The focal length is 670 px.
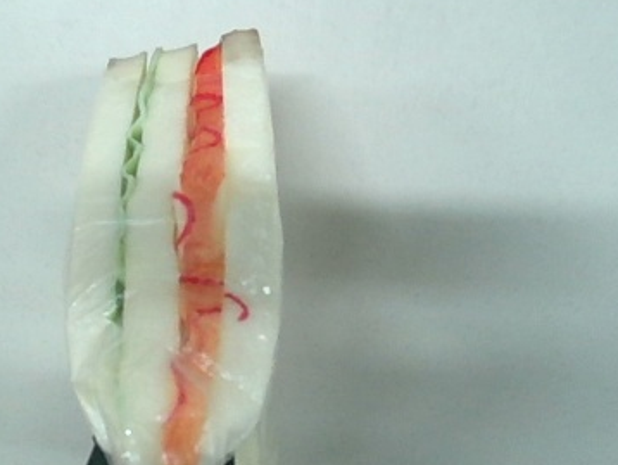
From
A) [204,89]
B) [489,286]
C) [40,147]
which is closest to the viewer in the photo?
[204,89]

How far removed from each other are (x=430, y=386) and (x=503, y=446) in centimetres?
4.0

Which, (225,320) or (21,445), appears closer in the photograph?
(225,320)

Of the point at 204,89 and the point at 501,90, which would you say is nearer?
the point at 204,89

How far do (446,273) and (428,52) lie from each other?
8.2 cm

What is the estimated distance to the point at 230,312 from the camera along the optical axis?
0.431 feet

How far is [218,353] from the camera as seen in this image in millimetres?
129

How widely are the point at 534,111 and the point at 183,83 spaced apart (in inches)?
5.74

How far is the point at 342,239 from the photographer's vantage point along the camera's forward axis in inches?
10.15

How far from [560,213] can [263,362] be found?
16.9 cm

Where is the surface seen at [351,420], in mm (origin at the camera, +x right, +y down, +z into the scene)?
(16, 77, 276)

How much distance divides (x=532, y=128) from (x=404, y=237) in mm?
59

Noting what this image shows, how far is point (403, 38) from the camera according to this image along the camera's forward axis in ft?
0.80

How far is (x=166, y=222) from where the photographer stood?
0.450 feet

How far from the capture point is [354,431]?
0.28 m

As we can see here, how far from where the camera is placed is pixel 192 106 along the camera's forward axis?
151 millimetres

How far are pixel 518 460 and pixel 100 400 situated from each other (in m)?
0.21

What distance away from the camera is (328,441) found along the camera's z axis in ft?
0.91

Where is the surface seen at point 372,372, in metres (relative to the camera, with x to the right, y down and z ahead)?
(0.024, 0.056, 0.271)

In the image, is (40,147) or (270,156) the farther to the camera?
(40,147)

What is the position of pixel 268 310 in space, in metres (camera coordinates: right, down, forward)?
(-0.008, 0.015, 0.132)

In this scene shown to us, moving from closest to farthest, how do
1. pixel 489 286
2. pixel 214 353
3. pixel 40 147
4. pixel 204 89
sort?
pixel 214 353 < pixel 204 89 < pixel 40 147 < pixel 489 286

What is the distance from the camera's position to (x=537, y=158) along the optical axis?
10.08 inches
